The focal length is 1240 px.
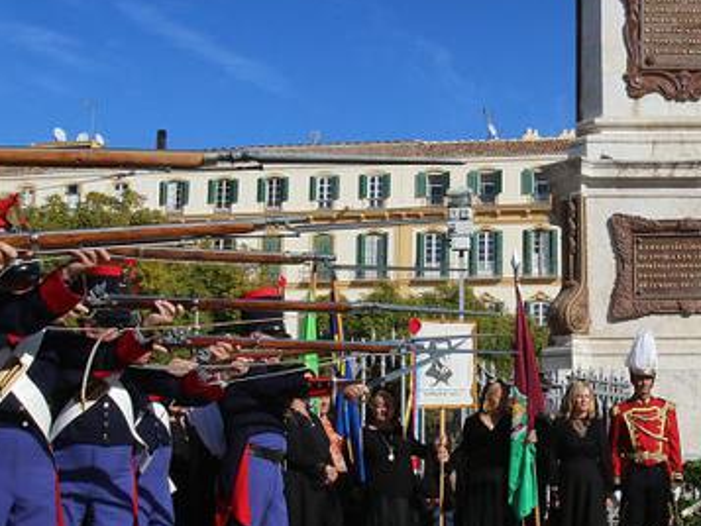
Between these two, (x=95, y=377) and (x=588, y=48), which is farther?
(x=588, y=48)

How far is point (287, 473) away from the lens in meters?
10.2

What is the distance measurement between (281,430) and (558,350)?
5565 millimetres

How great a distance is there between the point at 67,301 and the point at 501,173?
220ft

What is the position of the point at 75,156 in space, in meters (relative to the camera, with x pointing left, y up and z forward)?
(1.02, 0.40, 4.90)

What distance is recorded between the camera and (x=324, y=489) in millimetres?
10584

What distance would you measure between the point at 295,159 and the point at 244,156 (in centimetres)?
22

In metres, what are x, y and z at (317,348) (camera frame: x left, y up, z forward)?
(0.21, -0.55, 8.07)

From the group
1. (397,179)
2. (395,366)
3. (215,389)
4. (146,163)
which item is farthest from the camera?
(397,179)

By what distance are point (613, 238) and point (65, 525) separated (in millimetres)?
8417

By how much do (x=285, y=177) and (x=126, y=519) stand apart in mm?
69494

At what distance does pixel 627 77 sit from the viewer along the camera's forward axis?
14.2 meters

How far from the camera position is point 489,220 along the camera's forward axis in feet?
226

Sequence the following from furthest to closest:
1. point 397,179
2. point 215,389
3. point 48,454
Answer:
point 397,179
point 215,389
point 48,454

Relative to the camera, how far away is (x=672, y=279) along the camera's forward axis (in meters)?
13.5

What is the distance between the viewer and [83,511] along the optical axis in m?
6.99

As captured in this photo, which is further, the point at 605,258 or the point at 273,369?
the point at 605,258

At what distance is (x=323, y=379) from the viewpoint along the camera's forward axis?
30.8 feet

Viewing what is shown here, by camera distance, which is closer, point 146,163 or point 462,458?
point 146,163

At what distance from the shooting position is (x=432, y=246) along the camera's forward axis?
230 feet

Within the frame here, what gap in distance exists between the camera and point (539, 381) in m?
11.7

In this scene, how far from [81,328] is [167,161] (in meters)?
2.11

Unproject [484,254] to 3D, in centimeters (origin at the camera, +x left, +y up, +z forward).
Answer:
(-749, 51, 6964)
